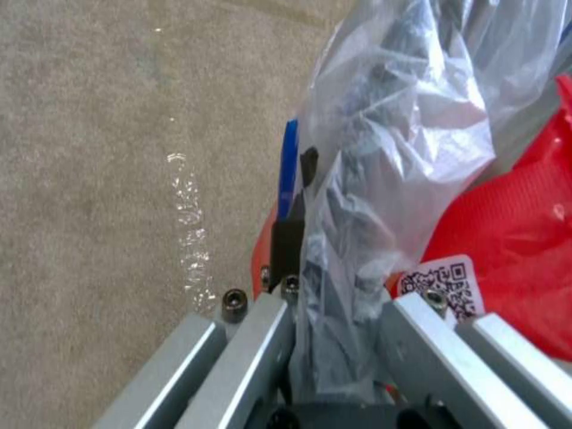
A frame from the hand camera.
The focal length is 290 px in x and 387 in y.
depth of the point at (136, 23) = 21 in
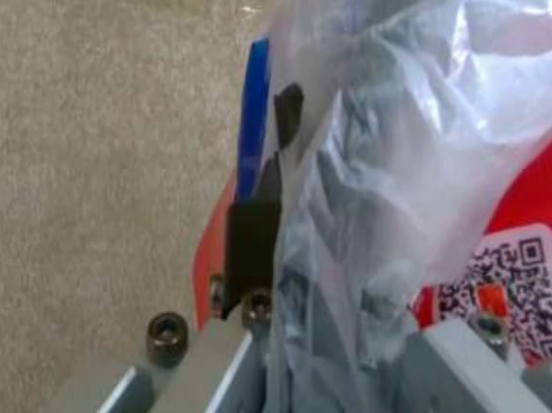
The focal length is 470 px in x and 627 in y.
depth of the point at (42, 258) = 15 in
